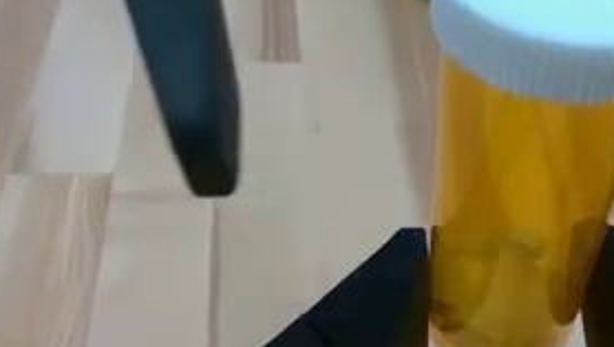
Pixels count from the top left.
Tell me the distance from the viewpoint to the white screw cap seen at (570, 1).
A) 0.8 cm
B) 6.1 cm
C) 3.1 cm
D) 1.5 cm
B)
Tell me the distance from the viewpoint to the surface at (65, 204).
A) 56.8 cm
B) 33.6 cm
B)
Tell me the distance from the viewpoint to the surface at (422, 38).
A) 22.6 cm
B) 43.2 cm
B)
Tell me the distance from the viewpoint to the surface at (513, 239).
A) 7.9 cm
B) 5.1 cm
A)
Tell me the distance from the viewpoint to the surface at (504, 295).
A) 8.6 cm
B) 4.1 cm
A)
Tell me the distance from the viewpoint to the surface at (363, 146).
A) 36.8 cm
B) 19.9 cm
A)
